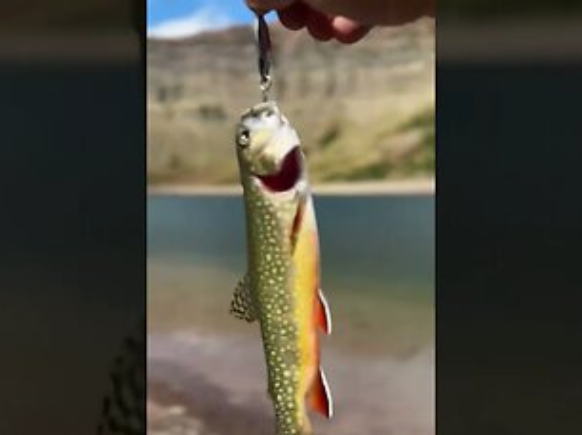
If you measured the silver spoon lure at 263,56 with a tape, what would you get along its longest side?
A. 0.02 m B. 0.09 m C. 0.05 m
C
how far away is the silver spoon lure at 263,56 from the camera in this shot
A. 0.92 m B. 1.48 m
A
